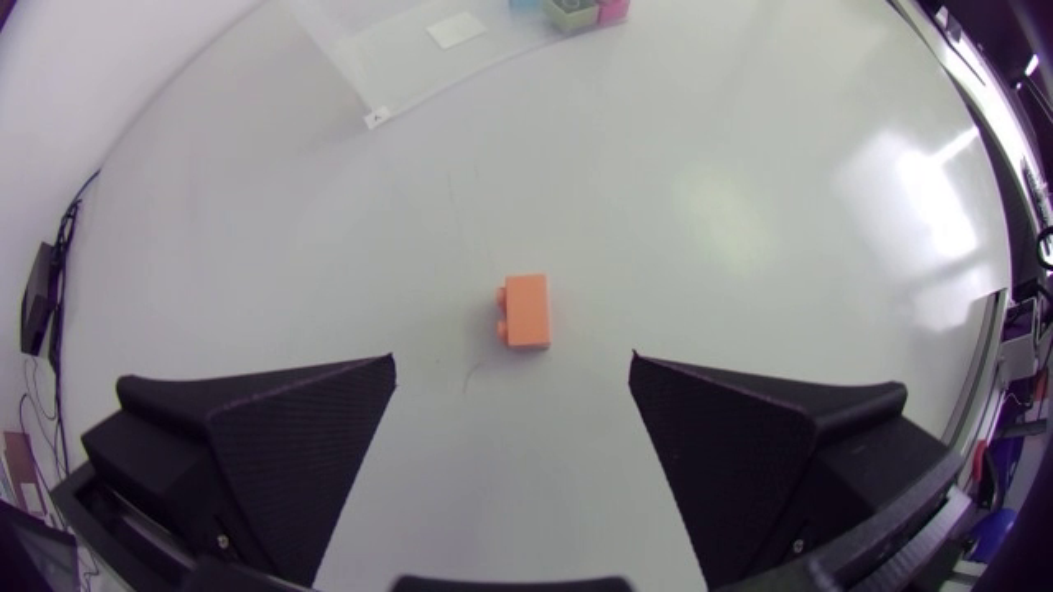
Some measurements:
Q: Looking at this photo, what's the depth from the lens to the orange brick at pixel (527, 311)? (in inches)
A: It's roughly 6.5 in from the lens.
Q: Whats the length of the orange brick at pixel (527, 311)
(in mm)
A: That's around 33 mm.
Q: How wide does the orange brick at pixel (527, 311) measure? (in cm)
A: Best guess: 2.1 cm.
